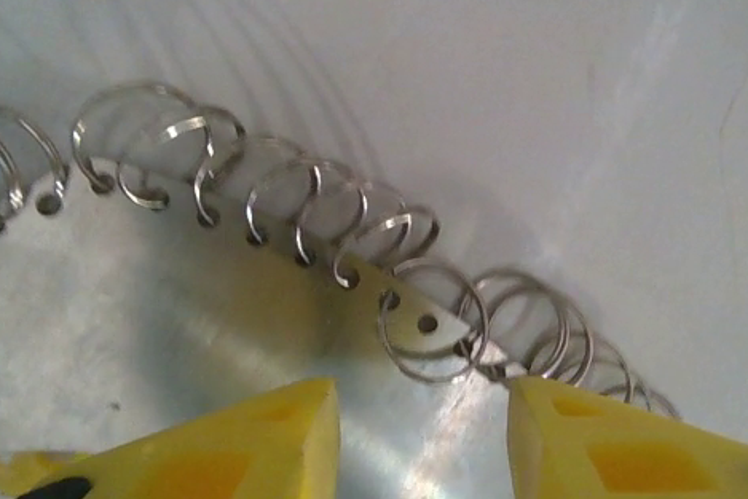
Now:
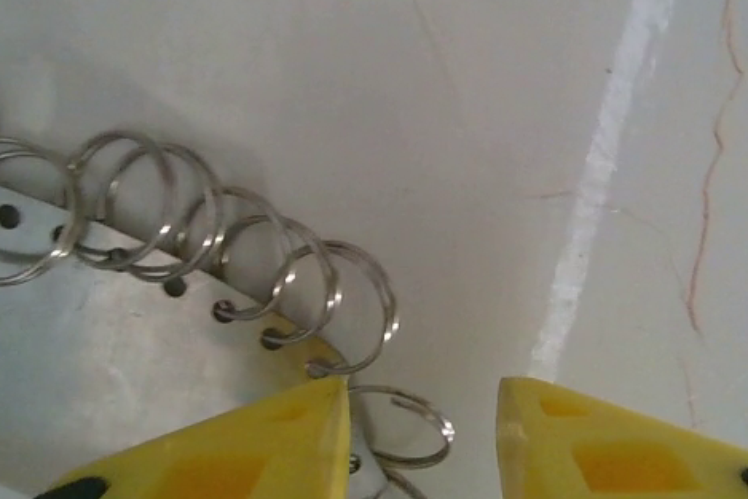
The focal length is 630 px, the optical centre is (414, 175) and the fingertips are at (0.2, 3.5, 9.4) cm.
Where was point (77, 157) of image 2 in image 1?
[477, 281]
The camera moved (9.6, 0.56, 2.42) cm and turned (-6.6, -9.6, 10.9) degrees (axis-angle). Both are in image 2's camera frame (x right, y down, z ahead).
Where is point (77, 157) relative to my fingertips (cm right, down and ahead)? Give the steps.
Match in image 1: (477, 281)
Lens distortion: small
With the camera's turn undone = (477, 281) rotated by (6.6, 9.6, -10.9) degrees = (597, 186)
Parallax in x = 597 - 77 = 520 px
Pixels from centre = 597 - 414 = 183 px
Depth = (focal length * move right - pixels from centre * move ahead) / parallax = (630 * 9.6 - 183 * 2.42) / 520 = (6048 - 442.86) / 520 = 5605.14 / 520 = 10.8 cm
Right of the camera = (x - centre x) * depth / focal length = (77 - 414) * 10.8 / 630 = -5.8 cm
Down from the camera = (y - centre y) * depth / focal length = (157 - 175) * 10.8 / 630 = -0.3 cm
Offset = (right, down, depth) - fingertips = (-5.8, -0.3, 10.8) - (0.2, 3.5, 9.4) = (-6.0, -3.8, 1.4) cm
Between the fingers? no
